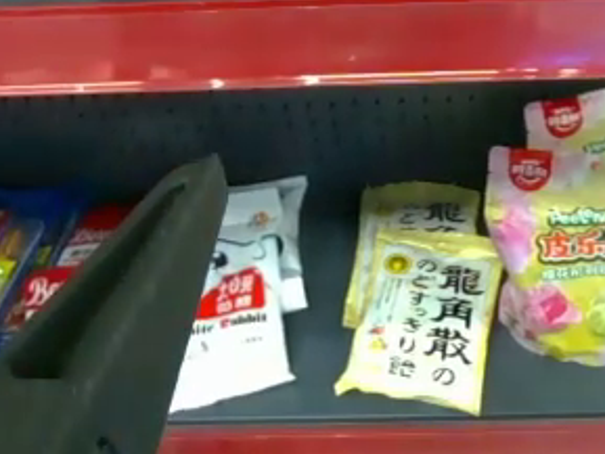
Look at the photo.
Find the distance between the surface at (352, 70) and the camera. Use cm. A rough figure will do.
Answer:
32 cm
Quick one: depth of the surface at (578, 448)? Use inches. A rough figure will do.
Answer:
24 in
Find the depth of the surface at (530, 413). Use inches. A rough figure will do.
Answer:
24 in
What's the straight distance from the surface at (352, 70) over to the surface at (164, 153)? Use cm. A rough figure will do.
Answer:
54 cm
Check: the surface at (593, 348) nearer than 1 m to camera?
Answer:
Yep
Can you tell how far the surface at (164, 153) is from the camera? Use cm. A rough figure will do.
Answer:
83 cm
